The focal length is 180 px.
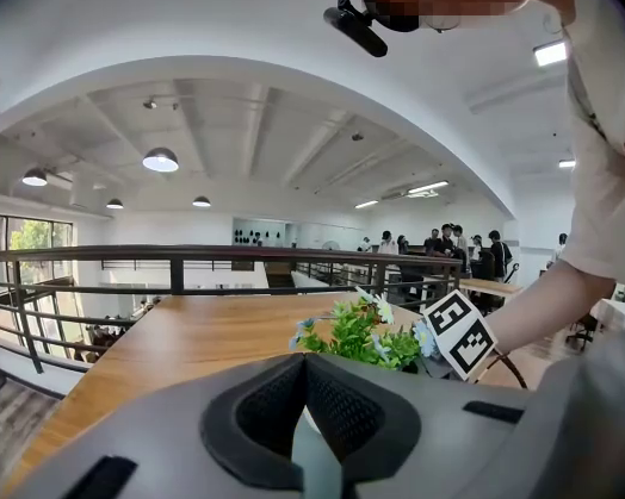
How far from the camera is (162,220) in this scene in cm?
496.8

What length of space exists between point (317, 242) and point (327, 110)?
401.8 centimetres

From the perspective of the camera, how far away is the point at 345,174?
5203mm

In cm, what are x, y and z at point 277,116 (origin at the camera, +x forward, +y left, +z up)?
(332.5, 71.0, 282.9)

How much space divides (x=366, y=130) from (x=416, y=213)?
3.28 m

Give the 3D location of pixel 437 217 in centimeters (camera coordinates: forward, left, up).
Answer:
(492.8, -381.2, 104.3)

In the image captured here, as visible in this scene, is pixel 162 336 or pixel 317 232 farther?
pixel 317 232

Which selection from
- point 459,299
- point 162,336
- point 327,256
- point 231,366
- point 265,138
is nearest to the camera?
point 459,299

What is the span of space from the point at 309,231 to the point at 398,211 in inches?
125.00

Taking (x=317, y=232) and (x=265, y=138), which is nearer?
(x=265, y=138)

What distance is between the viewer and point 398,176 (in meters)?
5.05

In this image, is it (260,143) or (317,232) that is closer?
(260,143)

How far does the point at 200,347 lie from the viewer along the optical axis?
13.03 inches

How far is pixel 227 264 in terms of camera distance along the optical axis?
6053 mm

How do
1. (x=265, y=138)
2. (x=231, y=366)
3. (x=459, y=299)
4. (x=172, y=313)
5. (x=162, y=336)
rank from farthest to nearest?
(x=265, y=138)
(x=172, y=313)
(x=162, y=336)
(x=231, y=366)
(x=459, y=299)

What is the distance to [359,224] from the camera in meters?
6.65

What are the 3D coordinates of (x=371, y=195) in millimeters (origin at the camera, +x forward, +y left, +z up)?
(6035, -2041, 1879)

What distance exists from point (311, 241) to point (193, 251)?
547.1cm

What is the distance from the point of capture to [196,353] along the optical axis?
306 mm

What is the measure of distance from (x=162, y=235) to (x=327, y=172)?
579.5 centimetres

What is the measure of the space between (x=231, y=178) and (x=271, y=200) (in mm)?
1552

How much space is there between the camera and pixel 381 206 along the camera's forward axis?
6.35 m

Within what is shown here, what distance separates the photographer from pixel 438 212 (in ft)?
16.13
